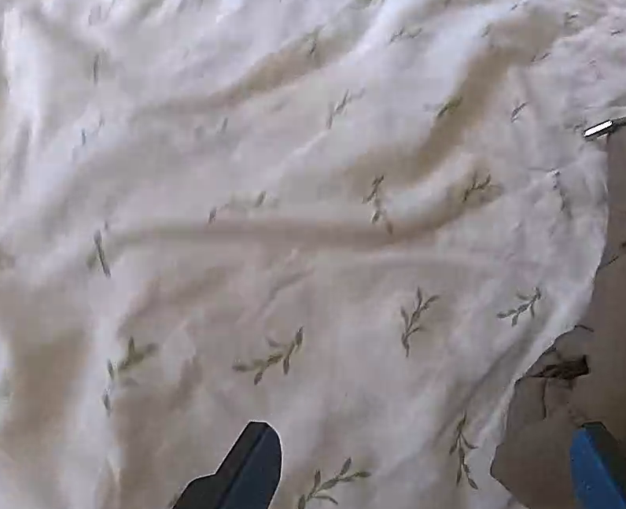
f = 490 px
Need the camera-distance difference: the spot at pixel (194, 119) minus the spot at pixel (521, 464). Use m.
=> The difference in camera distance, the spot at pixel (194, 119) minus the spot at pixel (521, 464), is 0.07 metres.
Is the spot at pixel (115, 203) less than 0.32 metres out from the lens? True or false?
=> True.
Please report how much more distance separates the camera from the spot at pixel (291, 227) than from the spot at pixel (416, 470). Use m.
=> The spot at pixel (291, 227) sits deeper in the scene than the spot at pixel (416, 470), by 0.03 metres.
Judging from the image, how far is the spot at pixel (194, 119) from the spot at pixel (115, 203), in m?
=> The vector from the spot at pixel (194, 119) to the spot at pixel (115, 203) has a length of 0.05 metres.
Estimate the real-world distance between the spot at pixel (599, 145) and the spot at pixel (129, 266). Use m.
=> A string stretched from the spot at pixel (599, 145) to the spot at pixel (129, 266) would measure 0.26 metres.
